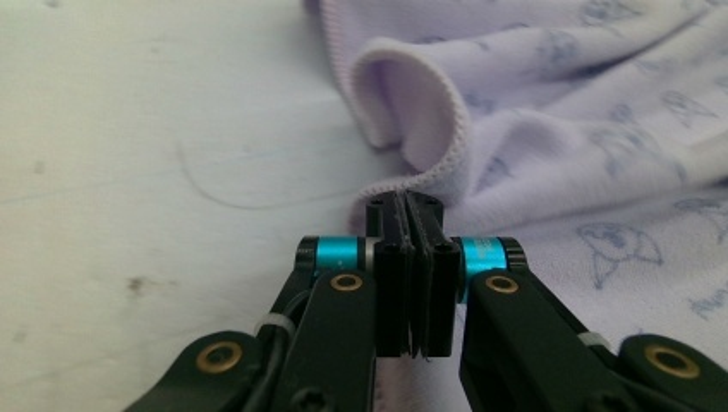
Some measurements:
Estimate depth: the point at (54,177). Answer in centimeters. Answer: 12.0 cm
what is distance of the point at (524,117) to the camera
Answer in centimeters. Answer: 15.6 cm
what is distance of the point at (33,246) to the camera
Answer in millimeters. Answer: 107 mm
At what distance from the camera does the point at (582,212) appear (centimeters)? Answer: 14.1 cm
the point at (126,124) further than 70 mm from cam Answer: yes
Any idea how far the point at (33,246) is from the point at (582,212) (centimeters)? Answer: 18.2 cm
